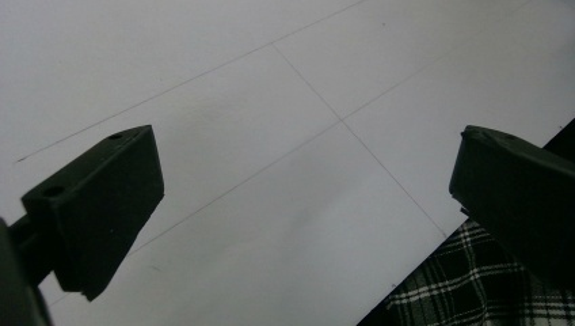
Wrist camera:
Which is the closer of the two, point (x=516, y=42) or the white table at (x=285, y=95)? the white table at (x=285, y=95)
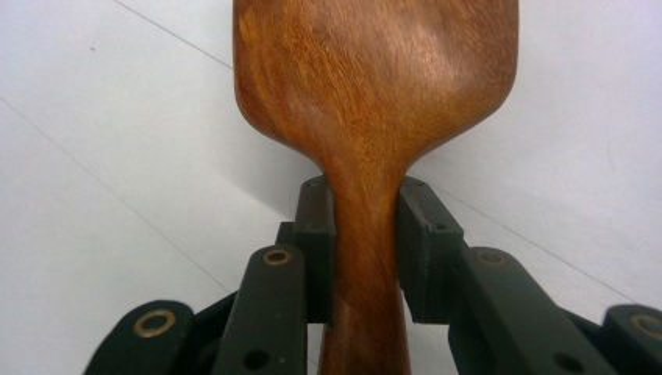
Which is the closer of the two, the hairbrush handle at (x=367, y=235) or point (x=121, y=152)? the hairbrush handle at (x=367, y=235)
